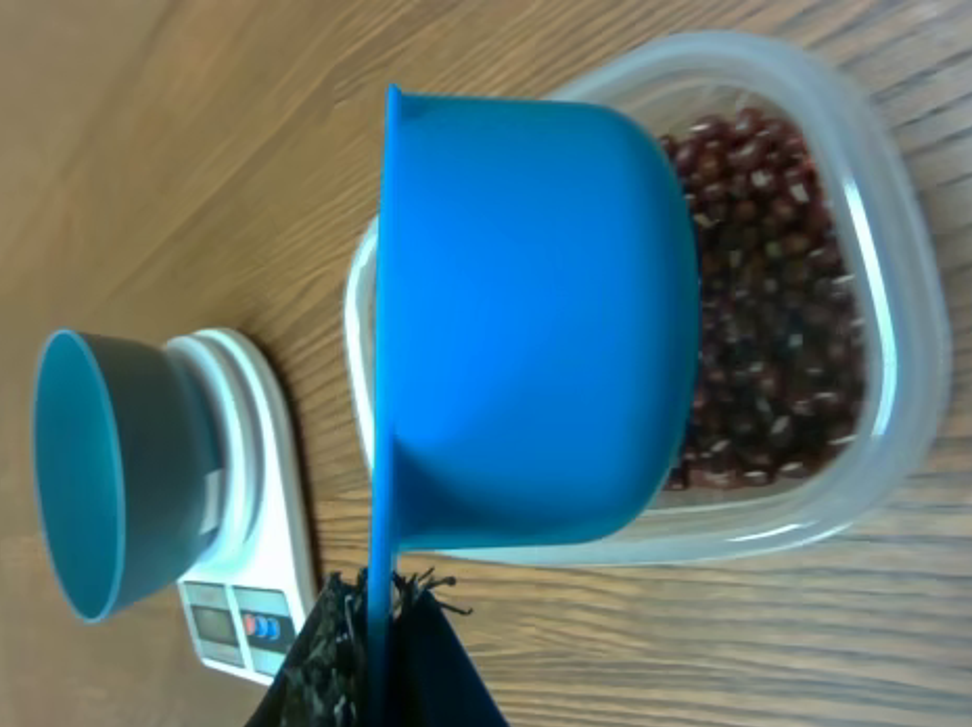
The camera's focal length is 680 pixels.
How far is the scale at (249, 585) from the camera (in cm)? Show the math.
Real size ≈ 21.6 cm
Edge pixels: (210, 331), (260, 681)
Size in the image = sqrt((260 - 210)^2 + (681 - 331)^2) = 354 px
Distance from the camera = focal length * real size / size in the image = 680 * 21.6 / 354 = 41.5 cm
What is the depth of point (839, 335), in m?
0.146
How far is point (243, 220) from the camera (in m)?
0.436
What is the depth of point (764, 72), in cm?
13.7
